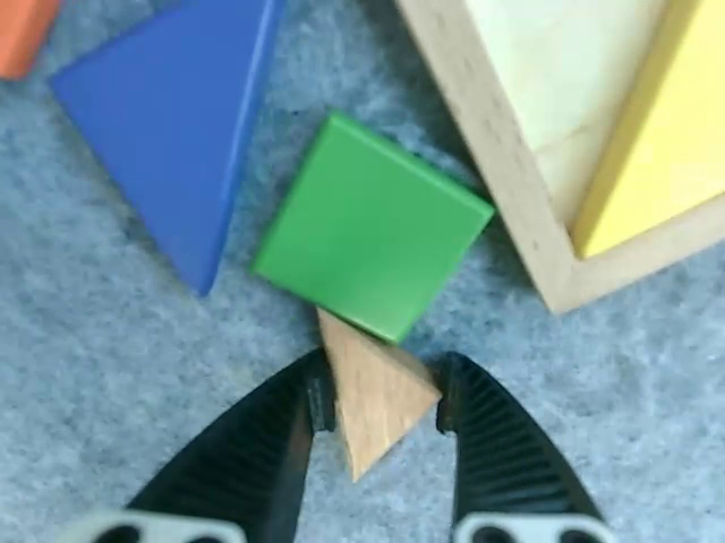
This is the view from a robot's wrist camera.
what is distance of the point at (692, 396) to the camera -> 121 millimeters.
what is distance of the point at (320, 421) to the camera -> 108 millimeters.
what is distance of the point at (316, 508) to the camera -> 137 millimeters.
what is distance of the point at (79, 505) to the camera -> 138 millimeters.
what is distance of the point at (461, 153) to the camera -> 99 millimeters.
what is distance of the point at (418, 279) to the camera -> 100 millimeters.
